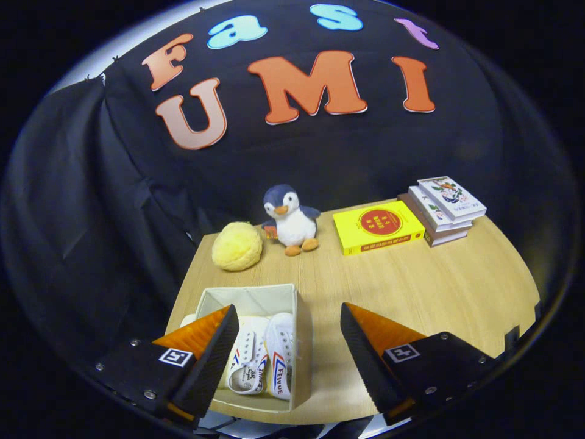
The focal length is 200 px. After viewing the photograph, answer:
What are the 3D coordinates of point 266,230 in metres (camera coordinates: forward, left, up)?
(0.609, 0.079, -0.039)

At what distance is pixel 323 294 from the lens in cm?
45.3

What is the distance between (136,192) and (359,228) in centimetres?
98.4

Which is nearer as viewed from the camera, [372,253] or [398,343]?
[398,343]

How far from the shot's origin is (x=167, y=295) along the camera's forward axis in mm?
898

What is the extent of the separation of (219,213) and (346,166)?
0.633 meters

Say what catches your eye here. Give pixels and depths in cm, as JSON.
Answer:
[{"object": "wooden table", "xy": [414, 286], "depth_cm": 39.4}, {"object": "open cream storage box", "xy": [250, 297], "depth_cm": 35.8}, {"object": "yellow fluffy ball", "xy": [236, 246], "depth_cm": 54.2}, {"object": "yellow book", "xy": [378, 227], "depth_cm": 55.4}, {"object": "penguin plush", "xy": [290, 221], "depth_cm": 56.7}]

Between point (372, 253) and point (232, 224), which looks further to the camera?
point (232, 224)

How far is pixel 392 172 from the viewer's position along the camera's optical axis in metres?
0.709

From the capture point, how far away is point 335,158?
0.701 m

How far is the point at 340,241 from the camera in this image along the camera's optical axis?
0.596 meters

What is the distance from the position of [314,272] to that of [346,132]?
1.795ft

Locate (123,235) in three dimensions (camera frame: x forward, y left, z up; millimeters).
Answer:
(720, 828, -76)

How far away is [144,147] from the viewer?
0.688 m

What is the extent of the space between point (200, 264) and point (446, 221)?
0.822 meters

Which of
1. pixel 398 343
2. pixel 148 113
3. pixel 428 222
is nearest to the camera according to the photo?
pixel 398 343

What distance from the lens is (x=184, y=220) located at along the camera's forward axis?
3.031 feet

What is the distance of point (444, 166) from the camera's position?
25.82 inches
